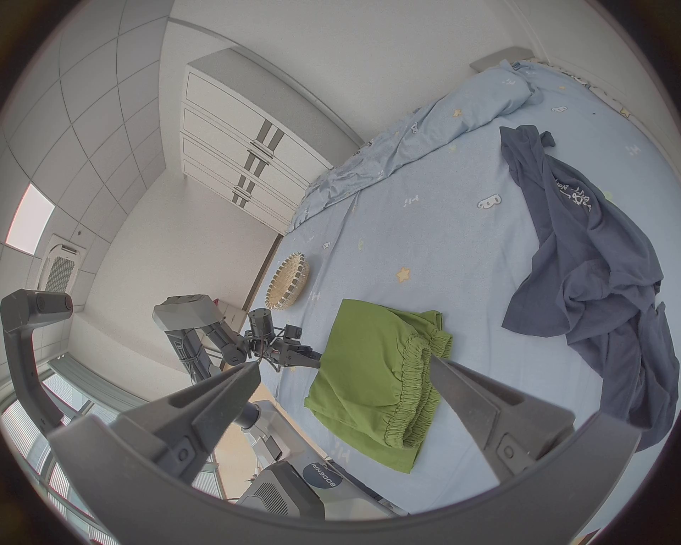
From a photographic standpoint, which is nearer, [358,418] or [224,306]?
[358,418]

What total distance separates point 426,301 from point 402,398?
0.175 m

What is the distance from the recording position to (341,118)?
1381 millimetres

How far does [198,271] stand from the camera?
285.5 cm

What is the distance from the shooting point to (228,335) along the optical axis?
384 millimetres

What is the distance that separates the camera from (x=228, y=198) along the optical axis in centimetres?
222.0

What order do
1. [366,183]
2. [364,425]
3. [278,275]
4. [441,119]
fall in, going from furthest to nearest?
[278,275] > [366,183] > [441,119] > [364,425]

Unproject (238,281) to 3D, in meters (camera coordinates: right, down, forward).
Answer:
(-1.956, 0.162, 3.293)

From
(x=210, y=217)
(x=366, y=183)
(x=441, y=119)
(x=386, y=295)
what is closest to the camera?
(x=386, y=295)

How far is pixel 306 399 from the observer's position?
0.354 m

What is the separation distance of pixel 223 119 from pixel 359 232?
1.616 meters

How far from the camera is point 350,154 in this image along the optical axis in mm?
1489

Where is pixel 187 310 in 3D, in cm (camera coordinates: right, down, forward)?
(-33.6, 8.3, 33.1)

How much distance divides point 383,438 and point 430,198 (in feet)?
1.704

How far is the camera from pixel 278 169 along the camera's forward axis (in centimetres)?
153.0

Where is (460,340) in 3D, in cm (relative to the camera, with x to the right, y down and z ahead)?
(18.7, 10.3, 24.4)

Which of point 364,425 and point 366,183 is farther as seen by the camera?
point 366,183

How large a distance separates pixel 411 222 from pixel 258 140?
1547 millimetres

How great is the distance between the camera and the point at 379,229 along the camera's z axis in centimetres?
54.6

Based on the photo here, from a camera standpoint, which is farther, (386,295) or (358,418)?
(386,295)

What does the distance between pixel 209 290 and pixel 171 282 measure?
711 mm

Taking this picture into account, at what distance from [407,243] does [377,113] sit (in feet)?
5.032

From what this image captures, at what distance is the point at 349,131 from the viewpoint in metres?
1.461
